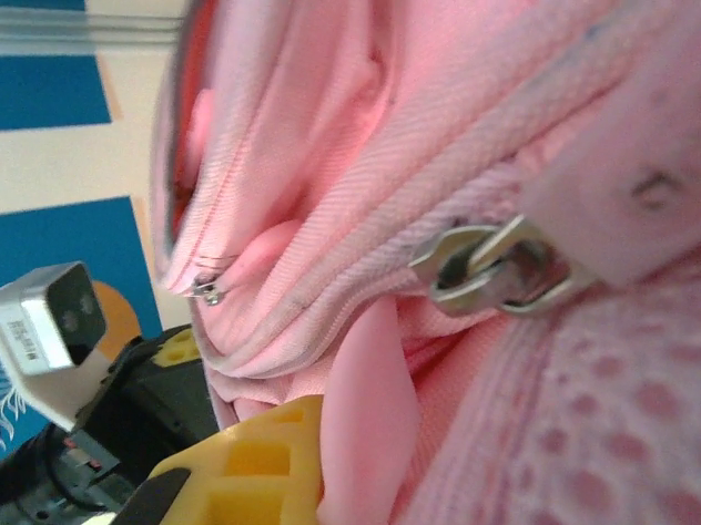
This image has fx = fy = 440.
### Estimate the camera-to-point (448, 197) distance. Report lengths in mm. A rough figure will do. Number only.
73

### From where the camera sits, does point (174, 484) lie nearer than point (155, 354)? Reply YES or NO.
YES

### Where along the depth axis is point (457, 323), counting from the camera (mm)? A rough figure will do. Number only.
83

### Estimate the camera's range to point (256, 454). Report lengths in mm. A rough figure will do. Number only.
69

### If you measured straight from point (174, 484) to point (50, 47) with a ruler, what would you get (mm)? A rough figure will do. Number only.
738

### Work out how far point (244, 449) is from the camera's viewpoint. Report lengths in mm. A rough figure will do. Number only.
69

